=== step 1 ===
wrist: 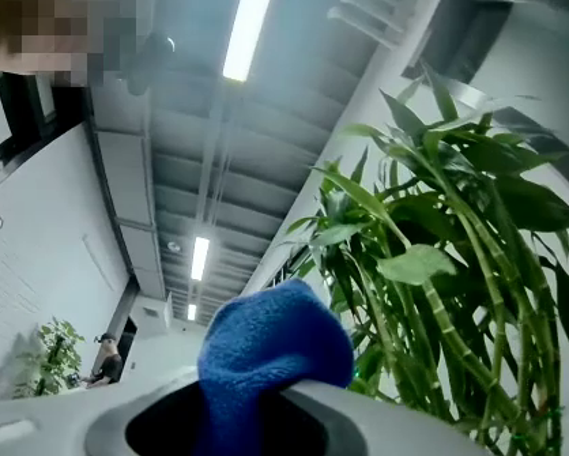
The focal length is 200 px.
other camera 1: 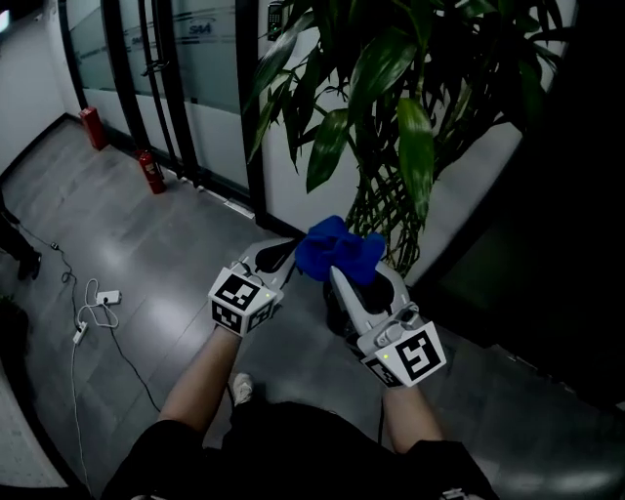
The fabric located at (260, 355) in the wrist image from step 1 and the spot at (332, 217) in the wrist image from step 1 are 1.2 feet apart.
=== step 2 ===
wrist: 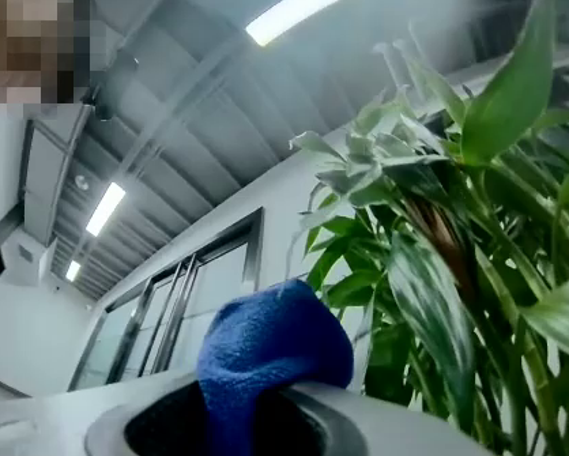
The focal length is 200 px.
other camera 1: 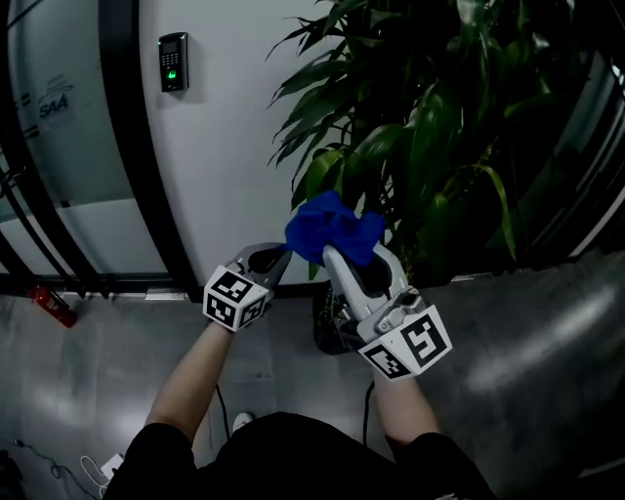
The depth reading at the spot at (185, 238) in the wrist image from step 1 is 10.2 feet.
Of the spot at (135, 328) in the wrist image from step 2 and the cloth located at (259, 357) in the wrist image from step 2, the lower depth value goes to the cloth located at (259, 357) in the wrist image from step 2.
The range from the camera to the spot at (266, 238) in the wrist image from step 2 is 4.4 feet.
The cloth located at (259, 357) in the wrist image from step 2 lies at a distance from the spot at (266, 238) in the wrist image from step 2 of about 4.2 feet.
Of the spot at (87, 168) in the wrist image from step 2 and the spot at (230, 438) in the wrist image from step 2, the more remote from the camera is the spot at (87, 168) in the wrist image from step 2.
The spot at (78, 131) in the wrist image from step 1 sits 5.0 feet from the camera.
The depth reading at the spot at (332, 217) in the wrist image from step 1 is 1.4 feet.
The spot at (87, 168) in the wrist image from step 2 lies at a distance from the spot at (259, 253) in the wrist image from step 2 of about 8.6 feet.
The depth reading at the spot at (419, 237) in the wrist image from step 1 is 1.2 feet.
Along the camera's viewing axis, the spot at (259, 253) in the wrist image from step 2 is 4.1 feet out.
